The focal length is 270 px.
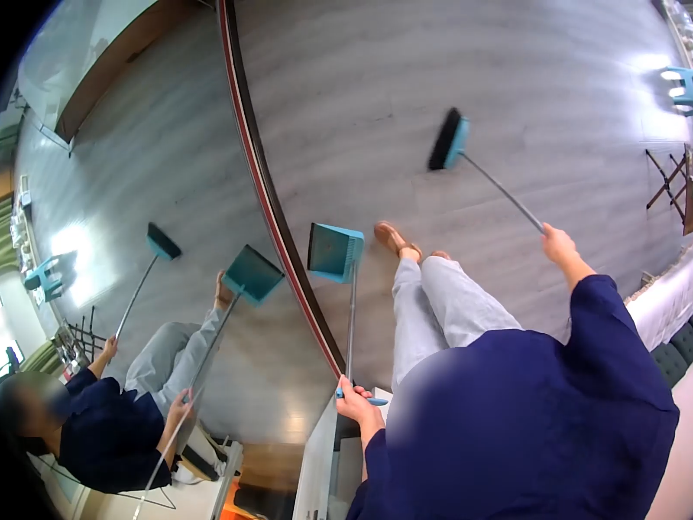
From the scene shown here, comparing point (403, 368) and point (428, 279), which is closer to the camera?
point (403, 368)

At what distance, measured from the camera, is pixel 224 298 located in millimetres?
1267

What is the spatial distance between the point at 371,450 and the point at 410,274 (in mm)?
728

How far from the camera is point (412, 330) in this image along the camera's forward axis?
26.84 inches

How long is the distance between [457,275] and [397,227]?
581mm

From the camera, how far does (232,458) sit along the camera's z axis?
169.2 cm

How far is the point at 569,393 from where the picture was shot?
0.527 ft

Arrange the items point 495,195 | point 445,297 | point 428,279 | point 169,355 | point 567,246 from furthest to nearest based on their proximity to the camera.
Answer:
point 495,195 > point 169,355 > point 428,279 > point 445,297 > point 567,246

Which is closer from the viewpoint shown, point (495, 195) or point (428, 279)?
point (428, 279)

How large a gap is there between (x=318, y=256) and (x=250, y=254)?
12.84 inches

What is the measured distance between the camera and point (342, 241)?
42.02 inches

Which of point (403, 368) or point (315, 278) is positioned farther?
point (315, 278)

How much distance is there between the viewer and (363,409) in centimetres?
49.5

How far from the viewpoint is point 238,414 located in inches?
68.82

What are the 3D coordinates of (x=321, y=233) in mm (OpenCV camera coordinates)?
(-102, -109, 1093)

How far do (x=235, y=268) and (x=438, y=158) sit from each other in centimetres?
103.0

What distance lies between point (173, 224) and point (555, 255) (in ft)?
5.424

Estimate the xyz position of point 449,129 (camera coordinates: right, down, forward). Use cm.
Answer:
(42.4, -55.6, 97.4)

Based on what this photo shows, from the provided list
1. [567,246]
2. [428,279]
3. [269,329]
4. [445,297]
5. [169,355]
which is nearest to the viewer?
[567,246]

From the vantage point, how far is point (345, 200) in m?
1.177

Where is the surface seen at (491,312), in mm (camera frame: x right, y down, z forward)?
(312, 115, 509)

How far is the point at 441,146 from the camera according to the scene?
1018mm

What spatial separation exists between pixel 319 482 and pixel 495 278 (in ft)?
4.609
